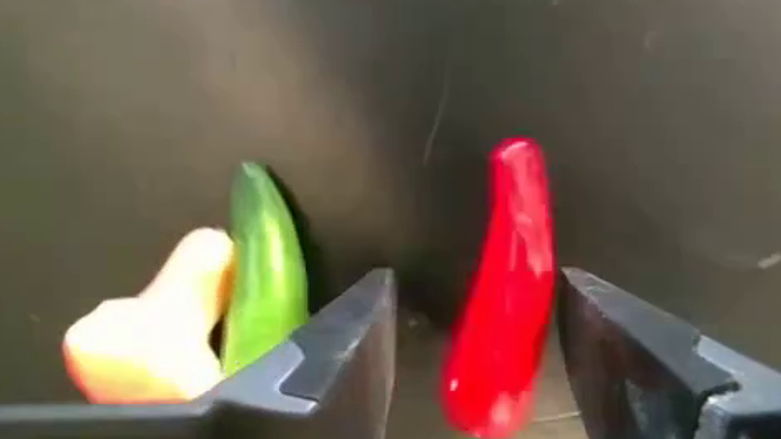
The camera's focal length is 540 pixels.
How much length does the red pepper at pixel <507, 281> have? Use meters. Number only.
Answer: 0.060
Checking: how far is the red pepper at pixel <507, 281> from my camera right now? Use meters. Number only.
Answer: 0.103
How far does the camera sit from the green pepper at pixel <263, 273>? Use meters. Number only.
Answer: 0.105
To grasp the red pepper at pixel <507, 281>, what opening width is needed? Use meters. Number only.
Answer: 0.016
